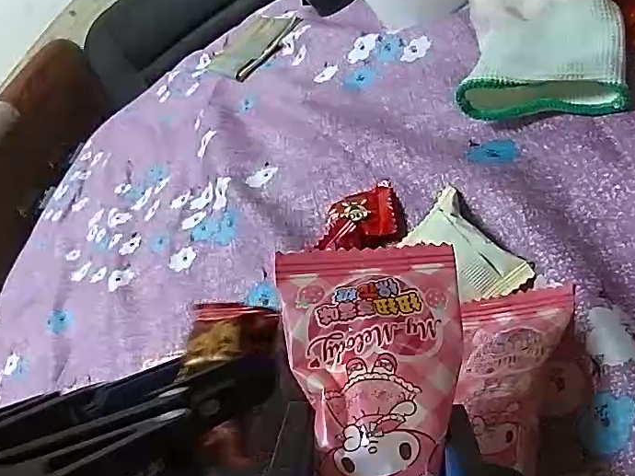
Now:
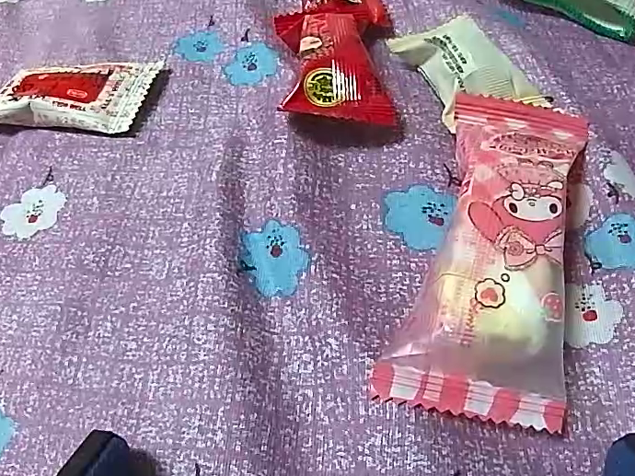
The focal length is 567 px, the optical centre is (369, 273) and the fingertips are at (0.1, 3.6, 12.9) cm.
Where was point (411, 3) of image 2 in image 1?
[410, 185]
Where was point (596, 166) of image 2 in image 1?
[580, 339]
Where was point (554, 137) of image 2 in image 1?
[536, 322]
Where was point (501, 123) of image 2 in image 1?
[492, 323]
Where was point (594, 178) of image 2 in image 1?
[579, 354]
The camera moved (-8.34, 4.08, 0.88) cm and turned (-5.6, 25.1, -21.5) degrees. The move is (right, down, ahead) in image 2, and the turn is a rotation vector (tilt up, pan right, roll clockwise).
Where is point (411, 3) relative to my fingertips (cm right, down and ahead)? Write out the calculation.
In image 1: (410, 185)
Lens distortion: large, but it mostly cancels out here
Without the rotation = (410, 185) rotated by (5.6, -25.1, 21.5) degrees = (200, 95)
Disparity in x = 200 - 411 = -211 px
Pixels from centre = 200 - 369 = -169 px
Depth = (focal length * move right - pixels from centre * move ahead) / disparity = (567 * (-8.34) - (-169) * 0.88) / (-211) = (-4728.78 - (-148.72)) / (-211) = -4580.06 / (-211) = 21.7 cm
Right of the camera: about 1.8 cm
Down from the camera: about -11.3 cm
From the fingertips = (right, down, depth) - fingertips = (1.8, -11.3, 21.7) - (0.1, 3.6, 12.9) = (1.7, -14.9, 8.8) cm
Between the fingers? no
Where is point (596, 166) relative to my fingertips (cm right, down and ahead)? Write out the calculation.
In image 1: (580, 339)
Lens distortion: large, but it mostly cancels out here
Without the rotation = (580, 339) rotated by (5.6, -25.1, 21.5) degrees = (301, 305)
Disparity in x = 301 - 596 = -295 px
Pixels from centre = 301 - 369 = -68 px
Depth = (focal length * move right - pixels from centre * move ahead) / disparity = (567 * (-8.34) - (-68) * 0.88) / (-295) = (-4728.78 - (-59.84)) / (-295) = -4668.94 / (-295) = 15.8 cm
Right of the camera: about 6.8 cm
Down from the camera: about -3.2 cm
From the fingertips = (right, down, depth) - fingertips = (6.8, -3.2, 15.8) - (0.1, 3.6, 12.9) = (6.7, -6.8, 2.9) cm
Between the fingers? no
